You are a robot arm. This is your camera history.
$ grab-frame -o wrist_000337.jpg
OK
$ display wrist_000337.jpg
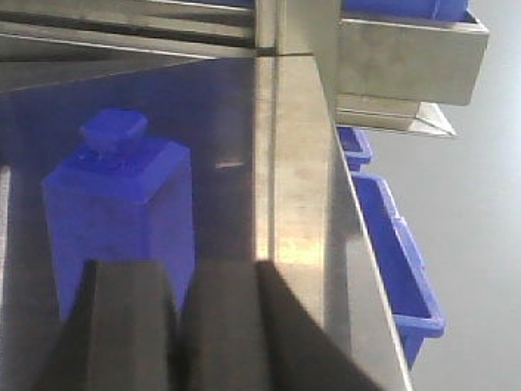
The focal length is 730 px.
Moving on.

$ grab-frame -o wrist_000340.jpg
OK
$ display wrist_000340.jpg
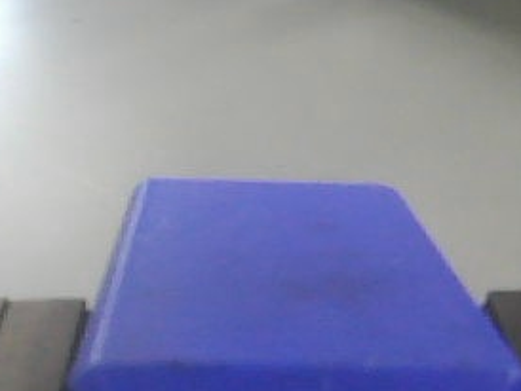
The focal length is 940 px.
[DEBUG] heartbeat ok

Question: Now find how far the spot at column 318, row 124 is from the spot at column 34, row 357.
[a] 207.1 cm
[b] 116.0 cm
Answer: a

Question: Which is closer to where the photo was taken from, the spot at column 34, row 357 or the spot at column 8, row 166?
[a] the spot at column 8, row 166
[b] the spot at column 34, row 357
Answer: b

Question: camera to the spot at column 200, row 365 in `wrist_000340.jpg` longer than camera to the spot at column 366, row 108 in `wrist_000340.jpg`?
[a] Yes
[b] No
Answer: b

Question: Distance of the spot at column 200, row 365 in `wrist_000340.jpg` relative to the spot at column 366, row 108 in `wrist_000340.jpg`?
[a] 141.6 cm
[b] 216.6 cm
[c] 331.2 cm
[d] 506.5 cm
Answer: b

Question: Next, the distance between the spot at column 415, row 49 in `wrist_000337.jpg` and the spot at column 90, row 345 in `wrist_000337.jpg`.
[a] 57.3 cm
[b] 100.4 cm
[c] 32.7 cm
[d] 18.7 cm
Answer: a

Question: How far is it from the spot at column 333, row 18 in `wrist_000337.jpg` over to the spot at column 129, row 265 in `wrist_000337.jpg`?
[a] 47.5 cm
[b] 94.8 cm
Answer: a

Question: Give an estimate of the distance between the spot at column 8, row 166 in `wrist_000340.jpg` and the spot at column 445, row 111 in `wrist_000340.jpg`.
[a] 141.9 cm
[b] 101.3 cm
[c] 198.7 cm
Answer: b

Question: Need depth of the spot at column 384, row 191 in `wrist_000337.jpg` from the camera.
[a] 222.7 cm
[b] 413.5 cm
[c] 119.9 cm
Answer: c

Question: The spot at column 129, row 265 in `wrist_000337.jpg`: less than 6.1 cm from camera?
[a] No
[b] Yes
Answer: a

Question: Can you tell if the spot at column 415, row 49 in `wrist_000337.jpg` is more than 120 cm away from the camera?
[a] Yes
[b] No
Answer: b

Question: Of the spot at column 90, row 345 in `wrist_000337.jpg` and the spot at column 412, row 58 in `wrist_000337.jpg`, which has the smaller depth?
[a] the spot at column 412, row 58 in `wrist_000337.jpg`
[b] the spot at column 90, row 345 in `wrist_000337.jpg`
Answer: b

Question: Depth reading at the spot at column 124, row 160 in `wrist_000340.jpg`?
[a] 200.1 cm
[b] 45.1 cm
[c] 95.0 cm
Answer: a

